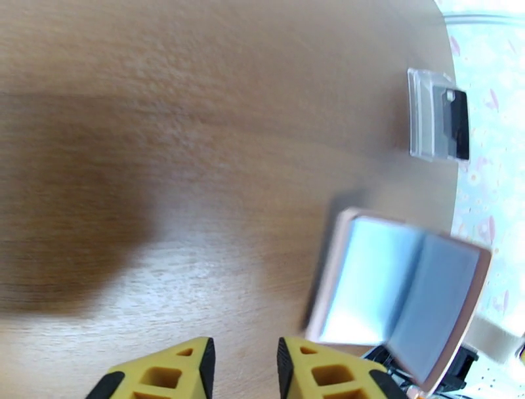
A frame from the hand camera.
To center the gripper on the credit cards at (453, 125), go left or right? Pretty sure it's right.
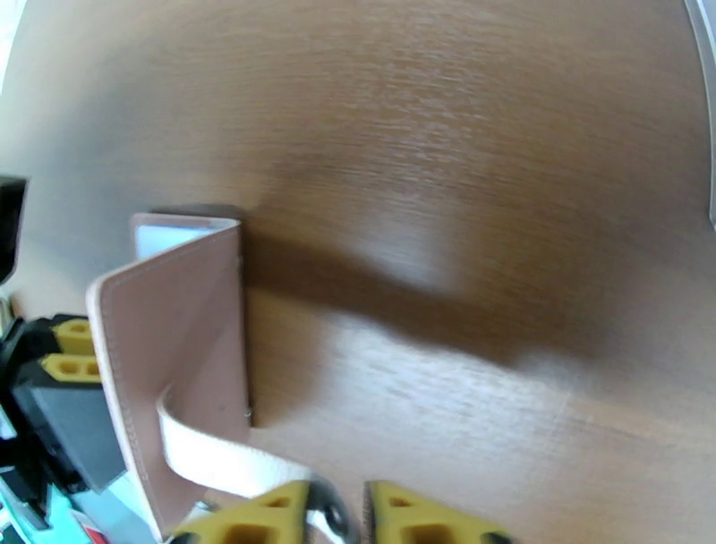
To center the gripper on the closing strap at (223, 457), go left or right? Pretty sure it's left.
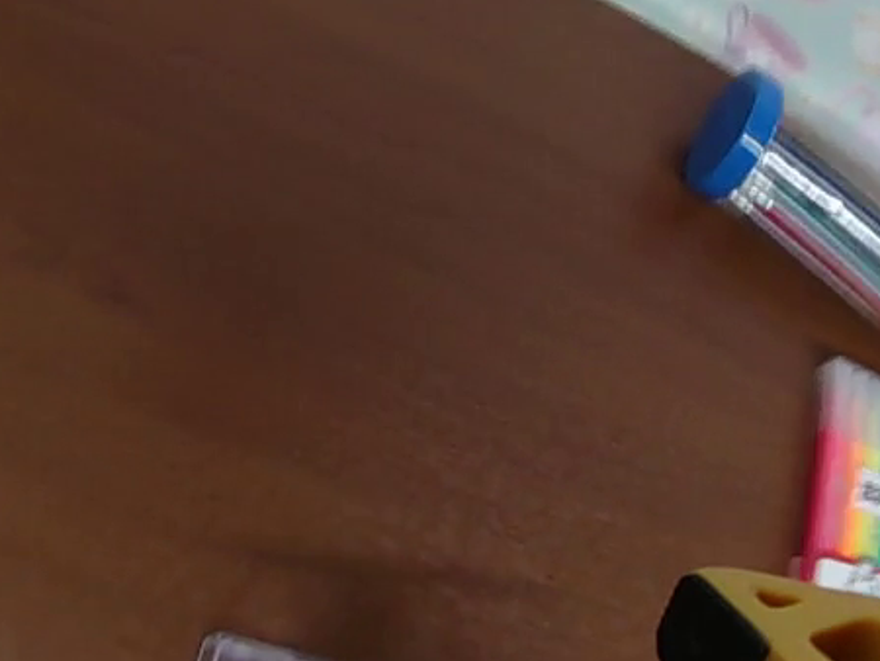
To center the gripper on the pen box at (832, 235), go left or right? Pretty sure it's right.
